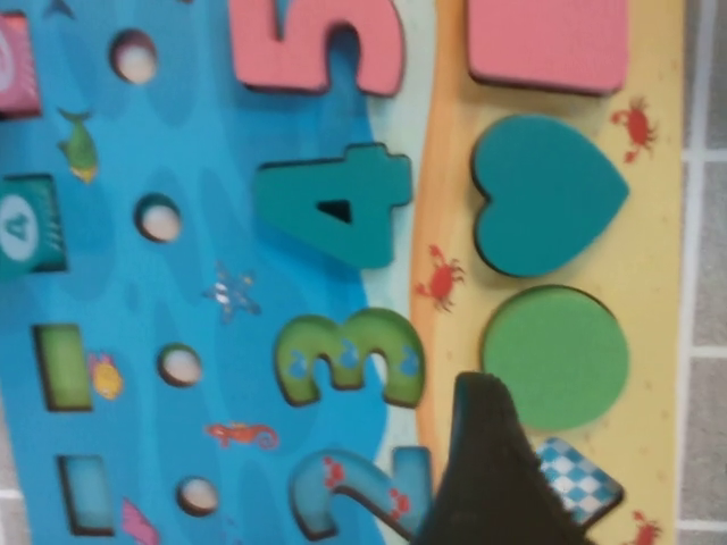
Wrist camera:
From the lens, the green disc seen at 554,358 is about 0.17 m away.
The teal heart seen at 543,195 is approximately 0.03 m in width.
